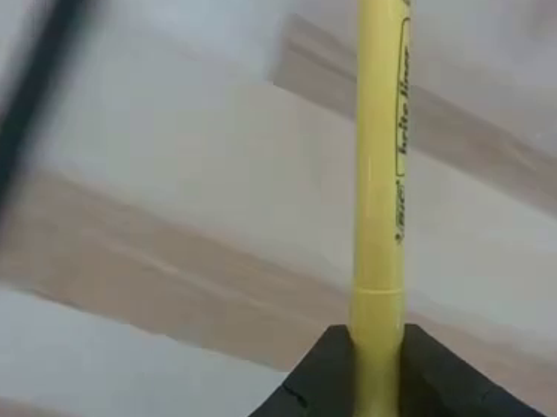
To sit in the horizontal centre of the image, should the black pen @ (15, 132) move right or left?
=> right
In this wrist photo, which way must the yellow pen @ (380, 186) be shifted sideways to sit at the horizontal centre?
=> left
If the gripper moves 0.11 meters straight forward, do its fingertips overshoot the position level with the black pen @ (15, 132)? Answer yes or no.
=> yes
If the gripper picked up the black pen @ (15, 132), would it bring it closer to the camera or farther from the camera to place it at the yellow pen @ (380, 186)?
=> closer
